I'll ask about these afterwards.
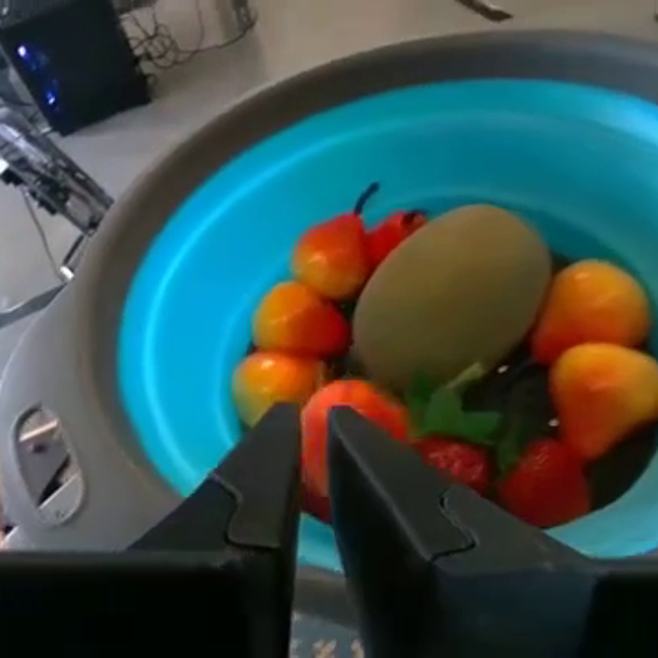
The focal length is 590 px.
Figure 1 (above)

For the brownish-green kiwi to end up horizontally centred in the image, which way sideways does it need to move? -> Left
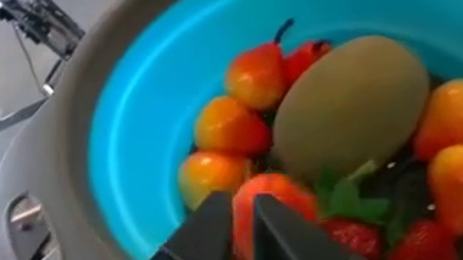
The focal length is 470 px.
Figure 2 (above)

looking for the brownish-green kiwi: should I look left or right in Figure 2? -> Right
